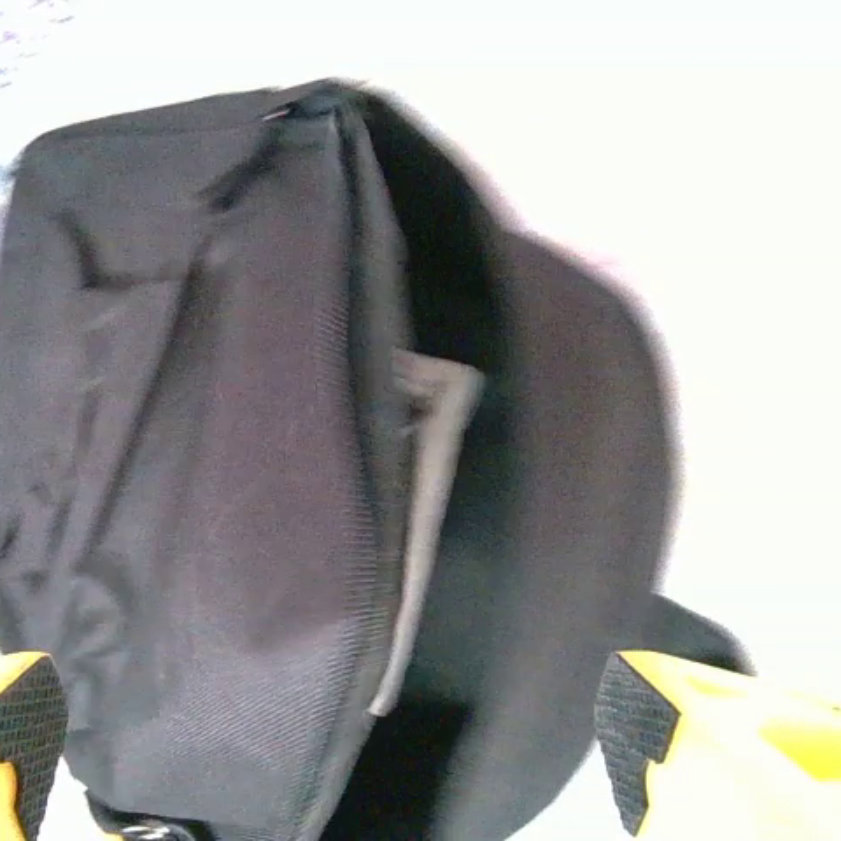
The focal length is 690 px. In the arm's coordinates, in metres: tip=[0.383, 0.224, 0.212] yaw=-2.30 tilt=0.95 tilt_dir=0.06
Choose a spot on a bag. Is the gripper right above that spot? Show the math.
Bag: pixel (321, 468)
Going straight down, the gripper lands at: (737, 594)
Gap right in the picture ≈ -0.089 m
Gap up in the picture ≈ 0.043 m
Picture right, in the arm's axes = (cos(yaw), sin(yaw)) = (cos(-2.30), sin(-2.30)) = (-0.666, -0.746)
Picture up, in the arm's axes = (-sin(yaw), cos(yaw)) = (0.746, -0.666)
Move = gap right × picture right + gap up × picture up = -0.089 × (-0.666, -0.746) + 0.043 × (0.746, -0.666) = (0.091, 0.038) m
Target = tip + move = (0.383, 0.224) + (0.091, 0.038) = (0.474, 0.262) m
Distance to move = √(0.091² + 0.038²) = 0.099 m
Lined up (within 0.02 m)? 0.099 ≥ 0.02, so no
